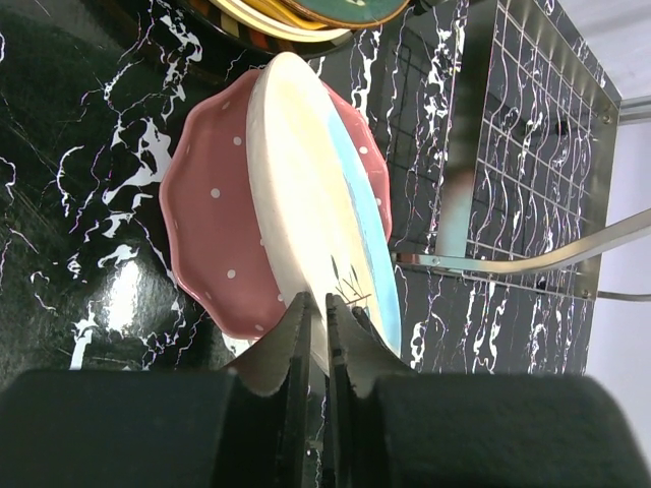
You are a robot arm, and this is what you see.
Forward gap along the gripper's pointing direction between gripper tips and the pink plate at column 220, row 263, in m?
0.083
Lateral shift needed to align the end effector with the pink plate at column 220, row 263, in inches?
left 2.8
